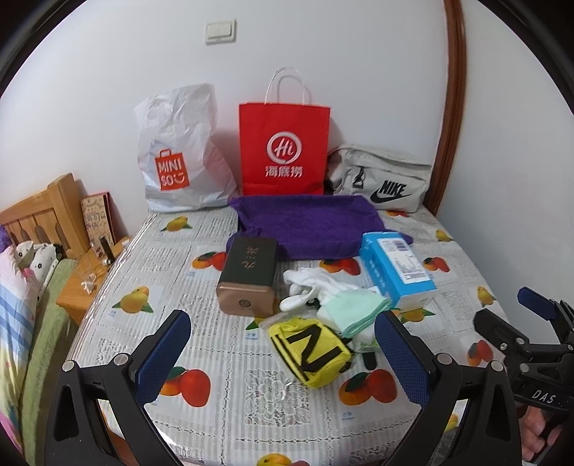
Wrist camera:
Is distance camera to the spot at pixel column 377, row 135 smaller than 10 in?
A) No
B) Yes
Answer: A
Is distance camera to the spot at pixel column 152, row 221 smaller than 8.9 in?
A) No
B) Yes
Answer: A
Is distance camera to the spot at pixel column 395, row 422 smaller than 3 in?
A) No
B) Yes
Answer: A
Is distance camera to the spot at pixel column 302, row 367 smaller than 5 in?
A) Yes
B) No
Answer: B
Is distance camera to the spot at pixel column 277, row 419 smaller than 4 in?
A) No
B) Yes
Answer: A
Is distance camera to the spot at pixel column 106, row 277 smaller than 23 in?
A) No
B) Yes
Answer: B
